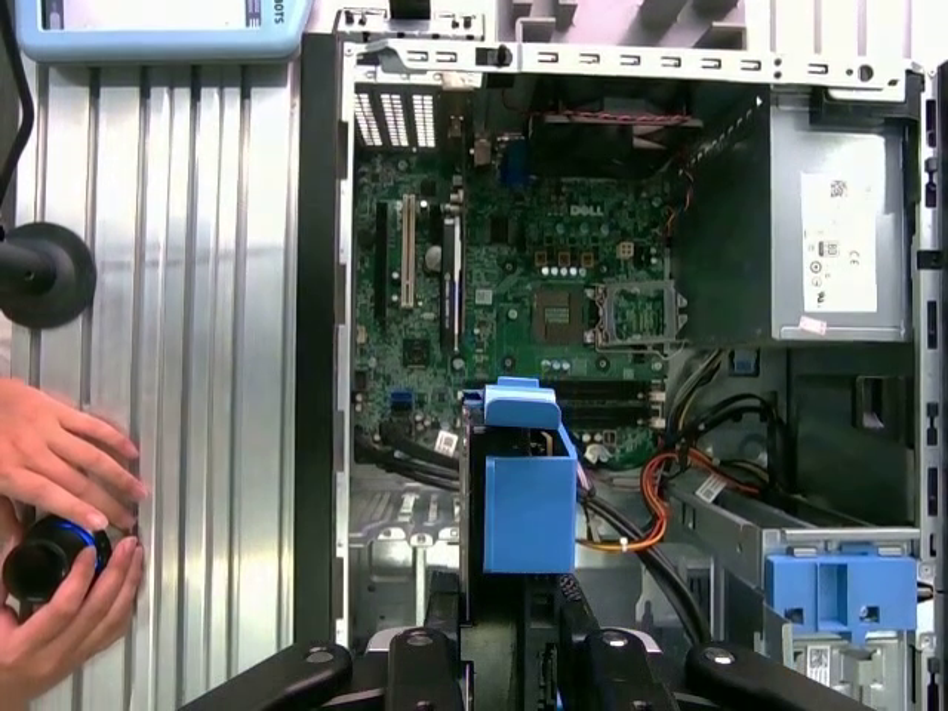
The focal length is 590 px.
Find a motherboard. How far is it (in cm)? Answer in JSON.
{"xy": [498, 273], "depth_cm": 45.9}
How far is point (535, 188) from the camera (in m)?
0.46
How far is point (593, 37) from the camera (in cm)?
47.7
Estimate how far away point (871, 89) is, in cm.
31.6
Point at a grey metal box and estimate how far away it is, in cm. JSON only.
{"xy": [791, 237], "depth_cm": 32.6}
